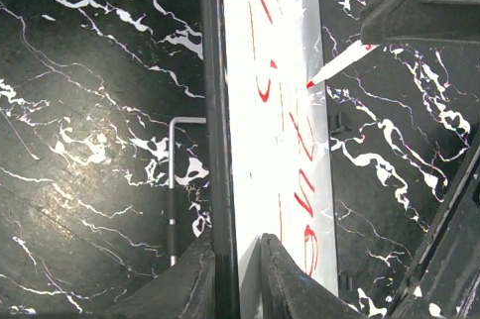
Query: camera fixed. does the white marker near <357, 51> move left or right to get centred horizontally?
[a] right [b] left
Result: [b] left
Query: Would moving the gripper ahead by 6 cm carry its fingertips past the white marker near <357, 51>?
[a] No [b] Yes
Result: [a] No
